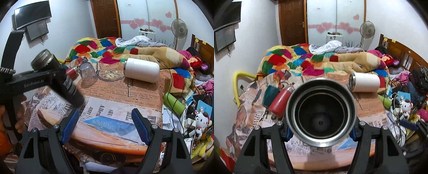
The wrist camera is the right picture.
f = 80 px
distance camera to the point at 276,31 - 1.9 m
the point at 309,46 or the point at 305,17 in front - the point at 309,46
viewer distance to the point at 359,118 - 0.3 m
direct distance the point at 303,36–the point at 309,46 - 1.7 m
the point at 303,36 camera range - 2.3 m
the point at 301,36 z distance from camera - 2.2 m
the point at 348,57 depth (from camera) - 0.7 m
